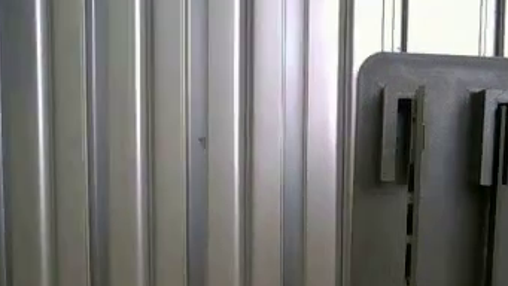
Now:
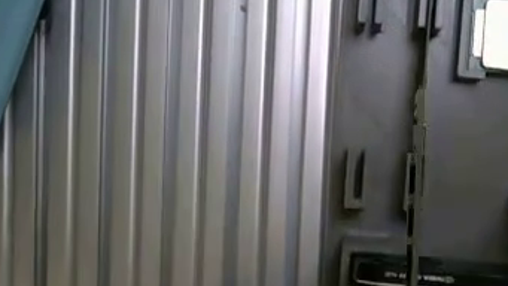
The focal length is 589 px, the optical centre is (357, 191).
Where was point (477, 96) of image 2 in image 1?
out of view
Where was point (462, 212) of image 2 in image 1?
out of view
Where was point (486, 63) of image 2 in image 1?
out of view
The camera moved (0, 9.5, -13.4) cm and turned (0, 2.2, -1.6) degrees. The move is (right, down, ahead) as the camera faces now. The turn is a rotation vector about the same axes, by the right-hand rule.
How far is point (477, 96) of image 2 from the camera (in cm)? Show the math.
In image 1: out of view, so can't triangulate
Estimated depth ~ 37.4 cm
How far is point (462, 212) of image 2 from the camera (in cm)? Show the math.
In image 1: out of view, so can't triangulate
Estimated depth ~ 37.9 cm
